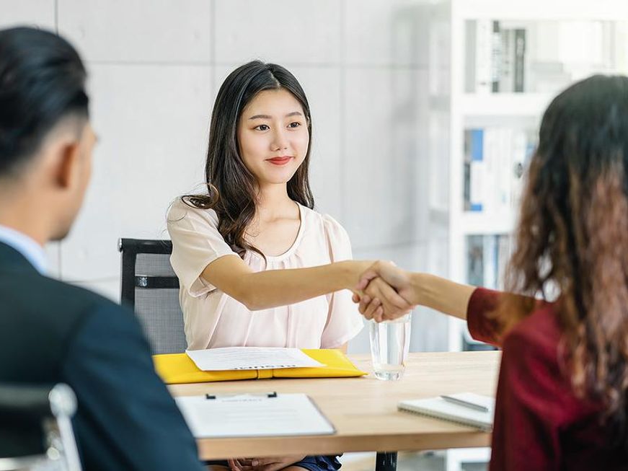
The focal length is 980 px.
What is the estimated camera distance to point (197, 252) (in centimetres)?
246

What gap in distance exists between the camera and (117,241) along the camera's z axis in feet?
11.6

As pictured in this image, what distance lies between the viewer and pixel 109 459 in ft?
3.64

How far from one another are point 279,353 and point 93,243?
144 centimetres

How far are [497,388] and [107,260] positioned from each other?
236 centimetres

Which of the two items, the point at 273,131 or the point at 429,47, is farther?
the point at 429,47

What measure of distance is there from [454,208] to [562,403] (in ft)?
8.85

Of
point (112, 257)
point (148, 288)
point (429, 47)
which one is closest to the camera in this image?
point (148, 288)

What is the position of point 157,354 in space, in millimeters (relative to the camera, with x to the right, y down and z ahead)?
(-395, 300, 2464)

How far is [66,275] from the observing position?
3.41 meters

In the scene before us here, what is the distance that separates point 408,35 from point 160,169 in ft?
4.16

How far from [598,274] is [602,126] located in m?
0.20

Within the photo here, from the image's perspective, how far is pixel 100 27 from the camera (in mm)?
3432

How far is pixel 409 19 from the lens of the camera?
13.6 feet

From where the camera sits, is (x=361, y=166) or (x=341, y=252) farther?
(x=361, y=166)

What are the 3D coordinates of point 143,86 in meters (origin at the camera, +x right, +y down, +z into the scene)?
(-0.62, -0.54, 3.54)

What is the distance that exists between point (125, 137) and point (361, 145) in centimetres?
105

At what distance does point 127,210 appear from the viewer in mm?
3538

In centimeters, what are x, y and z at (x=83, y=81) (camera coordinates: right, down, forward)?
(-29, -19, 123)

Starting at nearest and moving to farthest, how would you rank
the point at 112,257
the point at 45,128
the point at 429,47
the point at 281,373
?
the point at 45,128 < the point at 281,373 < the point at 112,257 < the point at 429,47

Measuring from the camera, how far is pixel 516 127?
4.21 m

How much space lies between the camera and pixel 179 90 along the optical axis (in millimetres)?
3623
